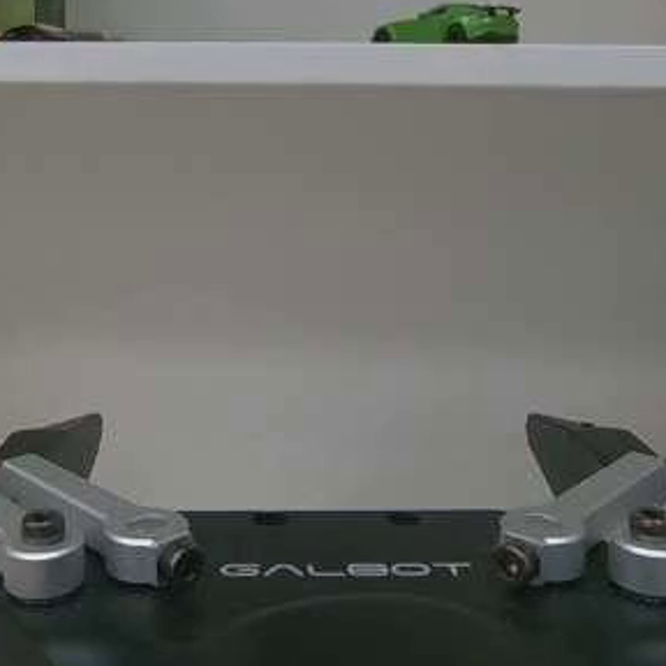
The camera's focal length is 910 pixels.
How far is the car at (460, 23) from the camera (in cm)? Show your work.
Physical size ~ 6.9 cm
Edge pixels: (389, 23), (519, 23)
Size in the image = 519 - 389 = 130 px
Depth = focal length * physical size / size in the image = 910 * 6.9 / 130 = 48.3 cm
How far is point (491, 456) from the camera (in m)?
0.673
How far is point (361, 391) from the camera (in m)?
0.674
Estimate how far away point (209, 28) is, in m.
0.645
